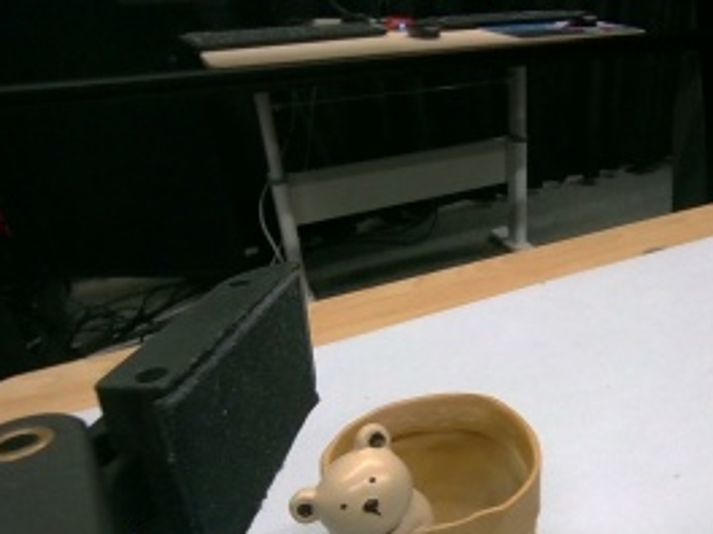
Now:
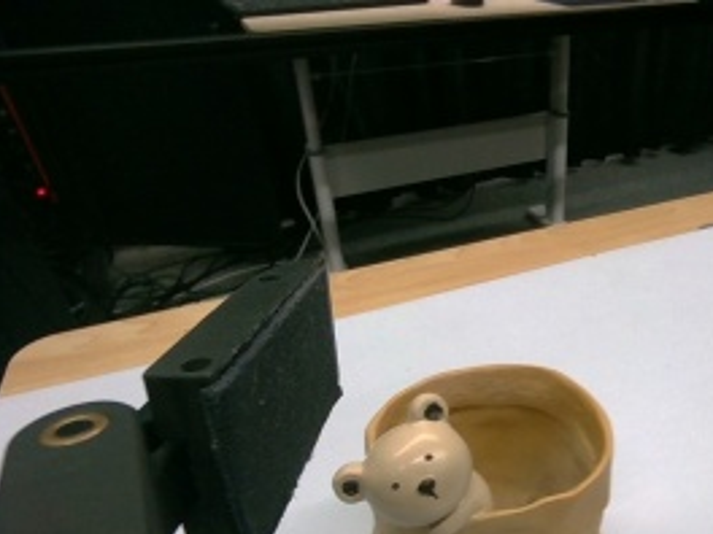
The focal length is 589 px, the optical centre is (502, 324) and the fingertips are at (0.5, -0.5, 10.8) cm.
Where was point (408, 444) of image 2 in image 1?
[355, 470]
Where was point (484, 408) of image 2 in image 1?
[431, 433]
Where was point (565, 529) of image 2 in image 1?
out of view
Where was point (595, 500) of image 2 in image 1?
[527, 511]
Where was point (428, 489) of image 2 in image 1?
[372, 508]
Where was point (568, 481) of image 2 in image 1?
[507, 496]
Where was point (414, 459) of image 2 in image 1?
[360, 482]
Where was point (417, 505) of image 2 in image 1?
[363, 523]
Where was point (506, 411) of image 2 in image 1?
[451, 435]
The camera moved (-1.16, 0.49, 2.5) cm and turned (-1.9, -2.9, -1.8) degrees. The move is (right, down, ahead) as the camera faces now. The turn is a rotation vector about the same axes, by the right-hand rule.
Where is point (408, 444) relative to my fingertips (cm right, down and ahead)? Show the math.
In image 1: (355, 470)
Lens distortion: small
Without the rotation = (355, 470) rotated by (1.9, 2.9, 1.8) degrees = (383, 444)
Shift in x = 383 − 408 = -25 px
Pixels from centre = 383 − 502 = -119 px
Depth = (focal length × move right − pixels from centre × move ahead) ÷ shift = (589 × (-1.16) − (-119) × 2.5) ÷ (-25) = (-683.24 − (-297.5)) ÷ (-25) = -385.74 ÷ (-25) = 15.4 cm
Right of the camera = (x − centre x) × depth ÷ focal length = (408 − 502) × 15.4 ÷ 589 = -2.5 cm
Down from the camera = (y − centre y) × depth ÷ focal length = (444 − 324) × 15.4 ÷ 589 = 3.1 cm
Offset = (right, down, depth) − fingertips = (-2.5, 3.1, 15.4) − (0.5, -0.5, 10.8) = (-3.0, 3.6, 4.6) cm
If I closed now, would that point be between the fingertips? no
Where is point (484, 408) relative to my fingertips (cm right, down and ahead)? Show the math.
In image 1: (431, 433)
Lens distortion: small
Without the rotation = (431, 433) rotated by (1.9, 2.9, 1.8) degrees = (458, 411)
Shift in x = 458 − 484 = -26 px
Pixels from centre = 458 − 502 = -44 px
Depth = (focal length × move right − pixels from centre × move ahead) ÷ shift = (589 × (-1.16) − (-44) × 2.5) ÷ (-26) = (-683.24 − (-110)) ÷ (-26) = -573.24 ÷ (-26) = 22.0 cm
Right of the camera = (x − centre x) × depth ÷ focal length = (484 − 502) × 22.0 ÷ 589 = -0.7 cm
Down from the camera = (y − centre y) × depth ÷ focal length = (408 − 324) × 22.0 ÷ 589 = 3.1 cm
Offset = (right, down, depth) − fingertips = (-0.7, 3.1, 22.0) − (0.5, -0.5, 10.8) = (-1.2, 3.6, 11.2) cm
If I closed now, would that point be between the fingertips? no
